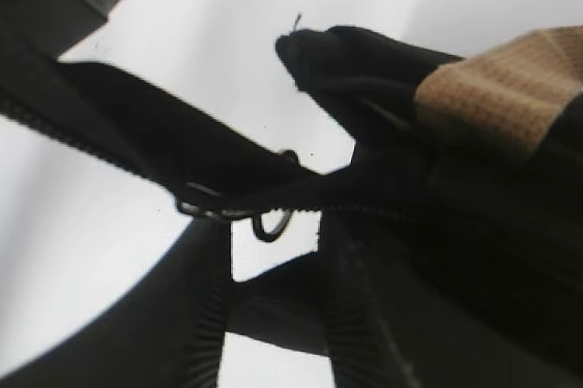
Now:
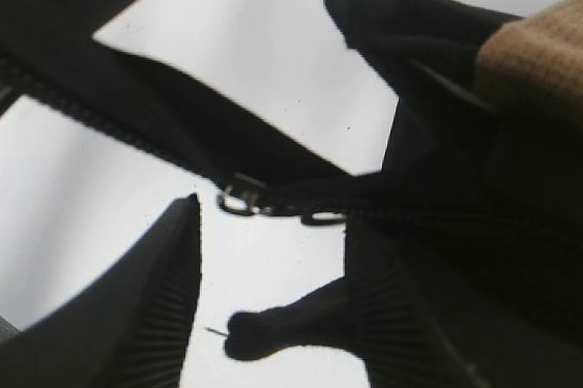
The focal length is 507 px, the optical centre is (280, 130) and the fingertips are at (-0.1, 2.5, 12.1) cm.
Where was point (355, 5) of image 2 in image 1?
[304, 52]
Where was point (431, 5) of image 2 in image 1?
[381, 46]
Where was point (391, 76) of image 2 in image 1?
[342, 116]
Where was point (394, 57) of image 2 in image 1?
[343, 97]
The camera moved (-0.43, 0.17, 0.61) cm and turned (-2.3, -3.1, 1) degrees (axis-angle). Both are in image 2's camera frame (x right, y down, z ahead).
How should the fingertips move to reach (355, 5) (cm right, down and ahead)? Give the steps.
Match in image 1: (304, 52)
Lens distortion: small
With the camera's turn undone = (304, 52) rotated by (2.3, 3.1, -1) degrees = (330, 30)
Shift in x = 330 − 355 = -25 px
Pixels from centre = 330 − 280 = 50 px
Depth = (focal length × move right − pixels from centre × move ahead) / shift = (507 × (-0.43) − 50 × 0.61) / (-25) = (-218.01 − 30.5) / (-25) = -248.51 / (-25) = 9.9 cm
Right of the camera = (x − centre x) × depth / focal length = (355 − 280) × 9.9 / 507 = 1.5 cm
Down from the camera = (y − centre y) × depth / focal length = (5 − 130) × 9.9 / 507 = -2.4 cm
Offset = (right, down, depth) − fingertips = (1.5, -2.4, 9.9) − (-0.1, 2.5, 12.1) = (1.6, -4.9, -2.2) cm
Between the fingers? no
